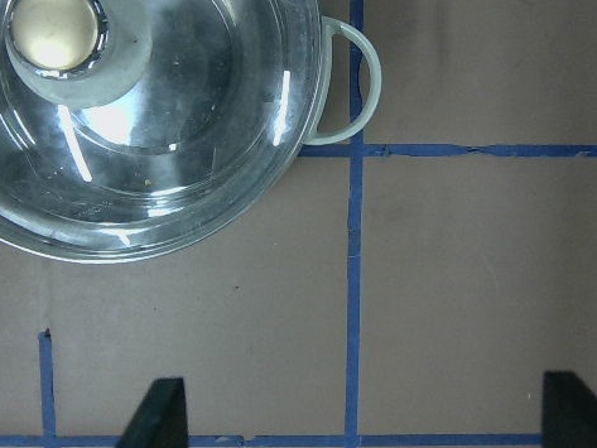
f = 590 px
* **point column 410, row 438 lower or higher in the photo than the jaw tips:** lower
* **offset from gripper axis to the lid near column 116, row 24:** 10 centimetres left, 12 centimetres up
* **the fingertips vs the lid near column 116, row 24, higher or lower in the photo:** lower
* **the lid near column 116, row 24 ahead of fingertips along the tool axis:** 12 centimetres
